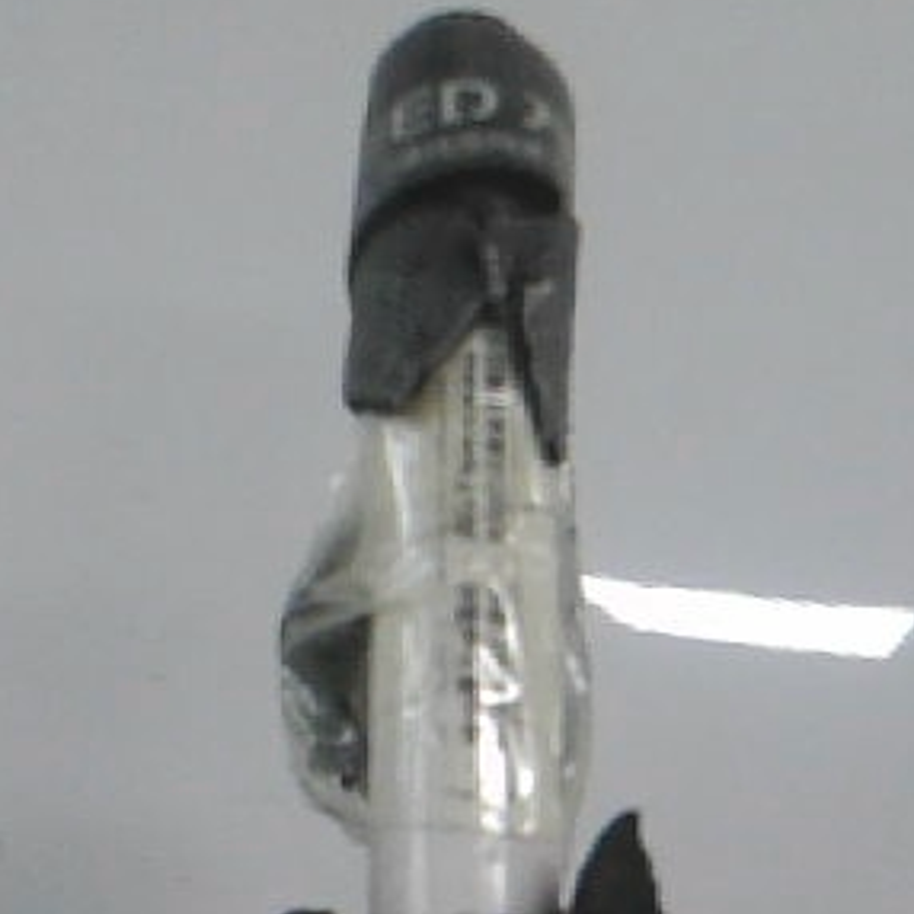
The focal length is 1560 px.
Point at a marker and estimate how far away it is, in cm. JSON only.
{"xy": [468, 682], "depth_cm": 11.6}
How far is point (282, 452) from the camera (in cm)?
27.5
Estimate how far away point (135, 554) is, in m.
0.27
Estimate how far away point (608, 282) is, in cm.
28.4
